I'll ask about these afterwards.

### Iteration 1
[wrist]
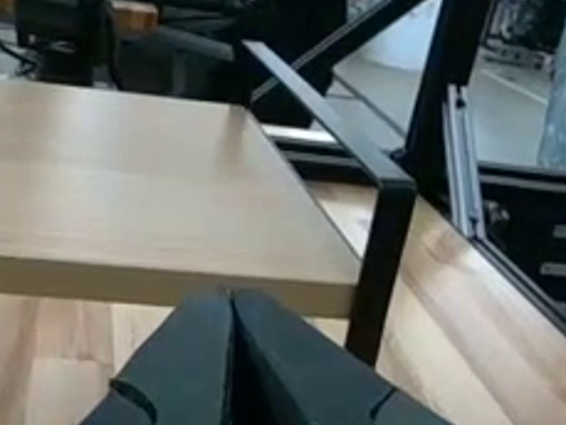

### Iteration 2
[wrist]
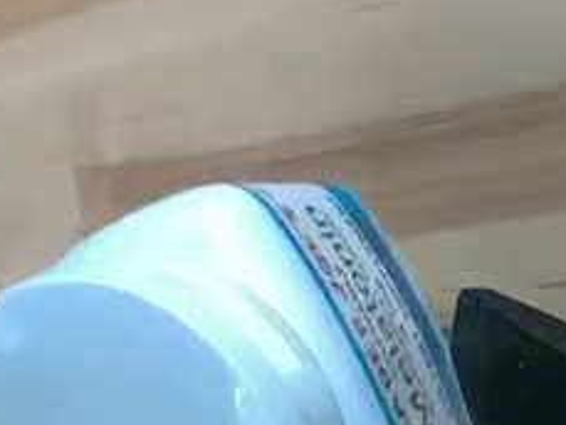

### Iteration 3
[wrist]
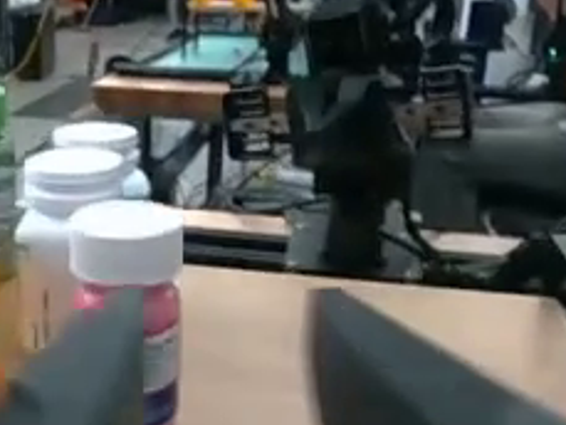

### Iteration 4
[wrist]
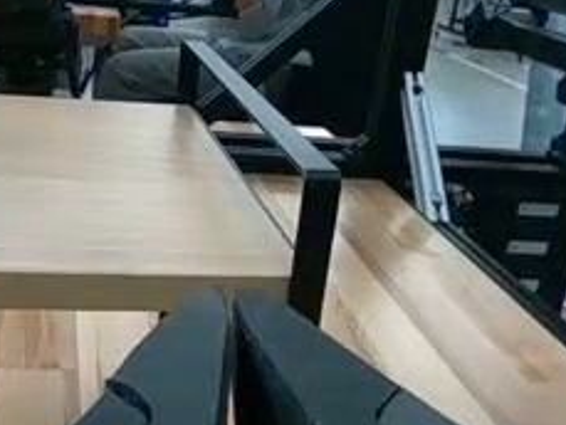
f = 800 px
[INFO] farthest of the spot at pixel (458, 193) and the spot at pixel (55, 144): The spot at pixel (458, 193)
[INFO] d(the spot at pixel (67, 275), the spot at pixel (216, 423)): 15.8 cm
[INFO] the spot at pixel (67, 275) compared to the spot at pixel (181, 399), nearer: The spot at pixel (181, 399)
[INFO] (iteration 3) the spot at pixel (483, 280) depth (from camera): 72.3 cm
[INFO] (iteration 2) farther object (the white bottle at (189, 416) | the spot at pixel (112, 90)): The spot at pixel (112, 90)
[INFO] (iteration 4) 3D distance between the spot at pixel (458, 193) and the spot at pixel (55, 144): 57.2 cm
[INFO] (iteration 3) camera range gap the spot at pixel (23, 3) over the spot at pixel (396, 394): 440.6 cm
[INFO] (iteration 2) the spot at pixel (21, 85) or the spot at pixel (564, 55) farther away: The spot at pixel (21, 85)
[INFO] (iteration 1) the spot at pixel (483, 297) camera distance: 59.8 cm
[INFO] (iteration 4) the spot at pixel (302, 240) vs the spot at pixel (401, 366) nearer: The spot at pixel (302, 240)
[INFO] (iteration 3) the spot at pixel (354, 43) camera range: 59.4 cm
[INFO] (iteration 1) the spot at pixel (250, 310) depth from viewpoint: 9.6 cm
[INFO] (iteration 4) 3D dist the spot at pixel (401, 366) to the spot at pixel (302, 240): 27.9 cm
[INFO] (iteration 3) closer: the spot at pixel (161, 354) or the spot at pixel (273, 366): The spot at pixel (161, 354)
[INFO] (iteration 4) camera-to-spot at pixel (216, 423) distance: 6.8 cm
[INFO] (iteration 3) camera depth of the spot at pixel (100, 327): 8.7 cm
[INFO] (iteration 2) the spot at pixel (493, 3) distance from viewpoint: 13.3 cm
